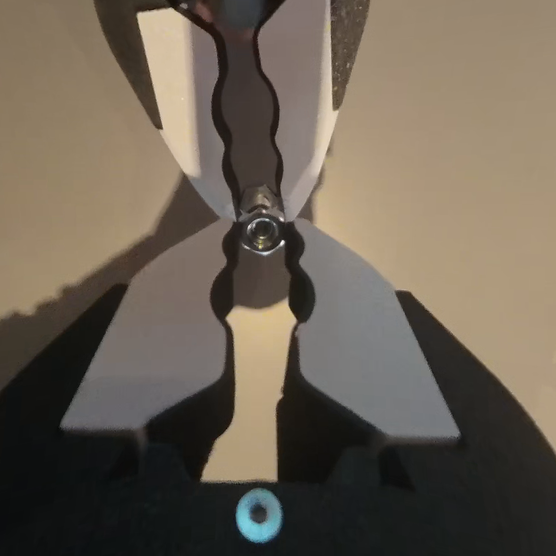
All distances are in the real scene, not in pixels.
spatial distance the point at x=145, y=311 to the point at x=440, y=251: 10 inches
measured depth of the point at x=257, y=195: 6 inches
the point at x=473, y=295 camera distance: 12 inches
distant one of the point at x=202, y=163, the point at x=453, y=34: the point at x=453, y=34
